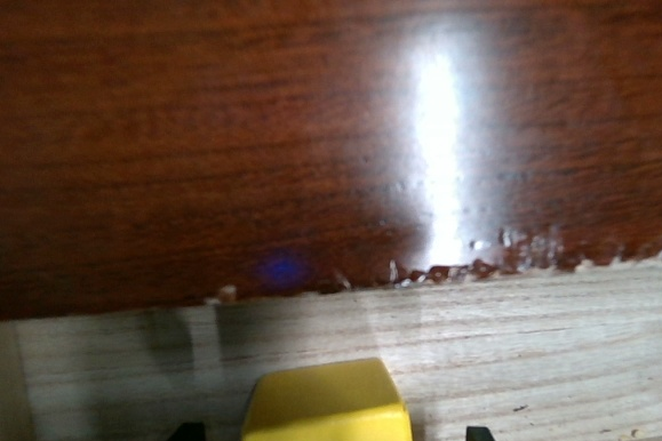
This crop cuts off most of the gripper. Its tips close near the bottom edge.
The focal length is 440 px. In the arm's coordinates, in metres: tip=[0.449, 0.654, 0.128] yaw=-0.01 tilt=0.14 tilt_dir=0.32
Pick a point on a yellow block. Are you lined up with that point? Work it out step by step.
Yellow block: at (326, 437)
Spot straight below the gripper: (339, 436)
Gap right in the image ≈ -0.005 m
Gap up in the image ≈ 0.016 m
Image right, in the arm's axes = (cos(yaw), sin(yaw)) = (cos(-0.01), sin(-0.01)) = (1.000, -0.010)
Image up, in the arm's axes = (-sin(yaw), cos(yaw)) = (0.010, 1.000)
Move = gap right × image right + gap up × image up = -0.005 × (1.000, -0.010) + 0.016 × (0.010, 1.000) = (-0.005, 0.016) m
Target = tip + move = (0.449, 0.654) + (-0.005, 0.016) = (0.444, 0.670) m
Length of the move = √((-0.005)² + 0.016²) = 0.017 m
Lined up (within 0.02 m)? 0.017 < 0.02, so yes
